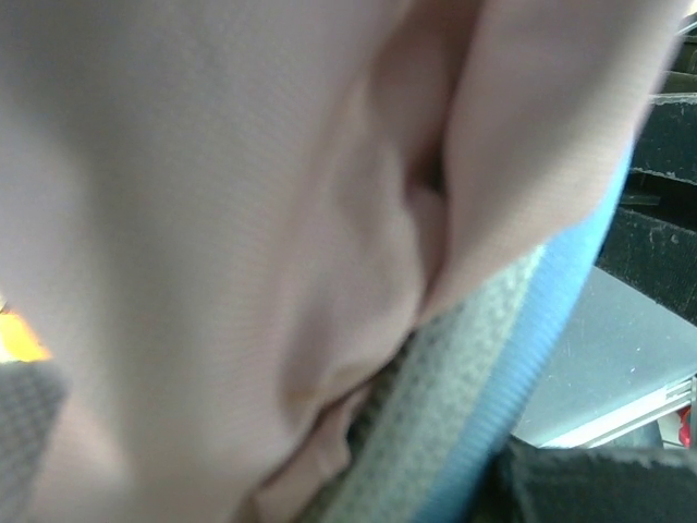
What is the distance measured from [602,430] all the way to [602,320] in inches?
9.98

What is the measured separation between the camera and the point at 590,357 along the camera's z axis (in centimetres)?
57.0

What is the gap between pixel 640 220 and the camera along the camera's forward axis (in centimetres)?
11.6

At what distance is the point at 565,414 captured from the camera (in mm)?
634

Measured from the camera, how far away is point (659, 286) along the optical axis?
11.5 centimetres

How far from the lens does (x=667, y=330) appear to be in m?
0.57

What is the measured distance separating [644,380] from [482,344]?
2.362ft

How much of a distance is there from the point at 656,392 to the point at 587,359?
0.623 ft

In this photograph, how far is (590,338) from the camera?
0.55 m

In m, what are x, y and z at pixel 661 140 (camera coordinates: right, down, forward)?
(0.075, -0.029, 0.107)

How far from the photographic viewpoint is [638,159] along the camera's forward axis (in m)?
0.11

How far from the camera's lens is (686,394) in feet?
2.20

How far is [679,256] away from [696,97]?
0.04 metres

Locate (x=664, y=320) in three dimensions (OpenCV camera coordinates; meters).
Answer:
(0.398, 0.075, 0.558)

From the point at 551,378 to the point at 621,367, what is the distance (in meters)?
0.11

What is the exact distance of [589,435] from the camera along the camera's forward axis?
26.87 inches

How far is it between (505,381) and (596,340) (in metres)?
0.58

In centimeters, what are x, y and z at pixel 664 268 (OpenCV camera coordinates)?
(8.1, 0.2, 11.3)
